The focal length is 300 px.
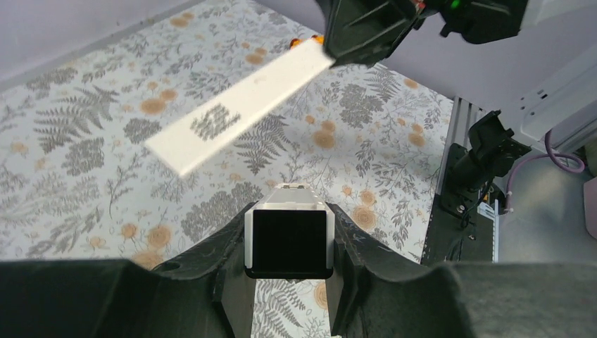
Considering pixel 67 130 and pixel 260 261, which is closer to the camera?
pixel 260 261

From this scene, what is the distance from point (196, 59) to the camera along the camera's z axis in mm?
640

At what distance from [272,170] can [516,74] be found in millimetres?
655

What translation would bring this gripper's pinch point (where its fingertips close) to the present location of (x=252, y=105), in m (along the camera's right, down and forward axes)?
(-0.027, -0.059, 0.034)

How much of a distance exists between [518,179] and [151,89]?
0.79 meters

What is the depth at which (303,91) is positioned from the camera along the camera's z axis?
0.66m

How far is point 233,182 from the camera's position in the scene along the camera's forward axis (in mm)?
479

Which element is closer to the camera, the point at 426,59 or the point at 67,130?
the point at 67,130

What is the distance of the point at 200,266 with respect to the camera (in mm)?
72

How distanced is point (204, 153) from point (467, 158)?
54.6 centimetres

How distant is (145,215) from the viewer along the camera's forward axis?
412 mm

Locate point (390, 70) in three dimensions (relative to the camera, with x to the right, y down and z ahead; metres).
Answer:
(0.243, -0.273, 0.812)

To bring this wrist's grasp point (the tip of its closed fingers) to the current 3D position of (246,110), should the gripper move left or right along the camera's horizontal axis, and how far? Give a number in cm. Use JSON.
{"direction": "left", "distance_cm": 3.0}

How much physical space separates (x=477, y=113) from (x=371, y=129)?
0.36 meters

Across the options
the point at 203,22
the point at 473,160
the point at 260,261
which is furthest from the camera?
the point at 203,22

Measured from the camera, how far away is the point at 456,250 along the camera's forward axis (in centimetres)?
50.5

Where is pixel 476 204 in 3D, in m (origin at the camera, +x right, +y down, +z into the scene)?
(0.334, 0.061, 0.568)

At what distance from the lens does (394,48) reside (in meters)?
0.28

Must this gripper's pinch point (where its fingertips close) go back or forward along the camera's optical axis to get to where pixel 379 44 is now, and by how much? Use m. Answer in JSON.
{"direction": "forward", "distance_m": 0.104}

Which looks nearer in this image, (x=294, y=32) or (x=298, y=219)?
(x=298, y=219)

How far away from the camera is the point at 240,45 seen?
0.71 m

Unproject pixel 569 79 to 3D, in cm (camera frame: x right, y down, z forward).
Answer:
(37.6, -12.9, 41.7)

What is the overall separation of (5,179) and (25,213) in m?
0.06

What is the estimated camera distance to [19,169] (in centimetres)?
40.7

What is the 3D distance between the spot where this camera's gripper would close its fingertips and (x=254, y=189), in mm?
338

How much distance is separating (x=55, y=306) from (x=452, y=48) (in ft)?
2.90

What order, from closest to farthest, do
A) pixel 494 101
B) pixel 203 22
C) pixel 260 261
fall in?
pixel 260 261
pixel 203 22
pixel 494 101
